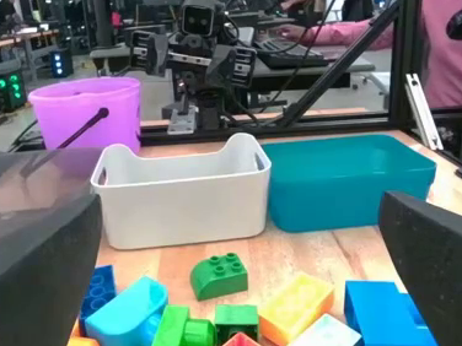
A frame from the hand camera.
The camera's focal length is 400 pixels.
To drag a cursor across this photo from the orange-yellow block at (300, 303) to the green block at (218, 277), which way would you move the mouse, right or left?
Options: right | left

left

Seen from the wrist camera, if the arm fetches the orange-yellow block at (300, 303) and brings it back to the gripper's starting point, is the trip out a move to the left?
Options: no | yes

no

